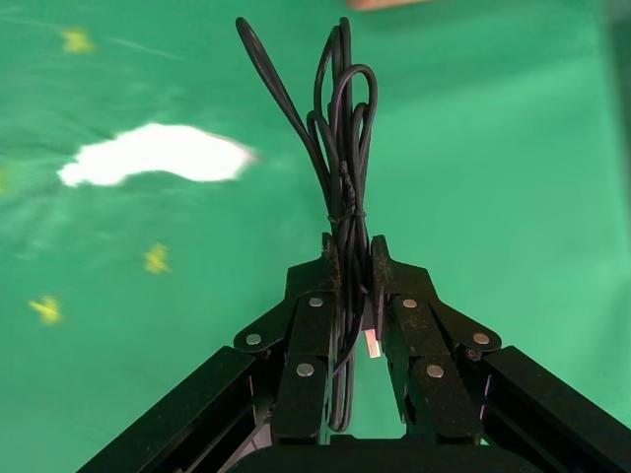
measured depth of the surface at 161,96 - 246 mm.
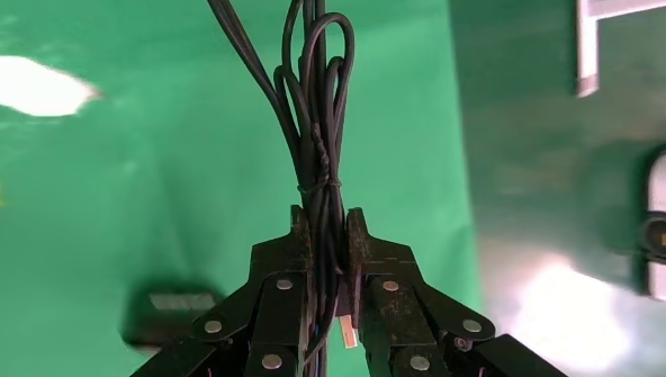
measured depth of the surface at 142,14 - 291 mm.
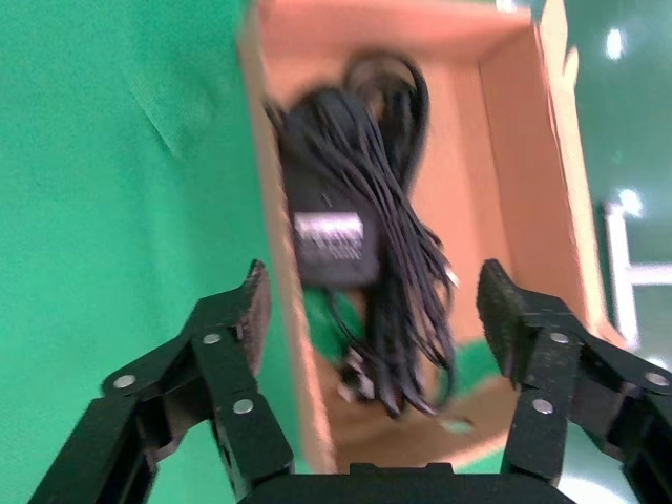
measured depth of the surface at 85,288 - 224 mm.
